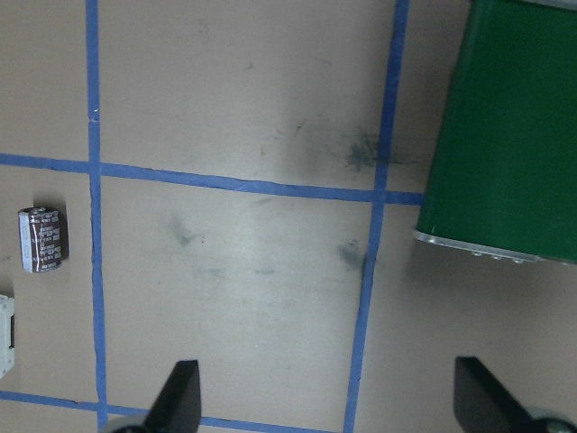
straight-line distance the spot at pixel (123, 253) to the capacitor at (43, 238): 0.063 m
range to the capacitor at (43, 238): 0.346 m
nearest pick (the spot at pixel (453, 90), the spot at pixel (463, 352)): the spot at pixel (453, 90)
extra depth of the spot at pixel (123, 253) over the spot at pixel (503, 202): 0.101 m
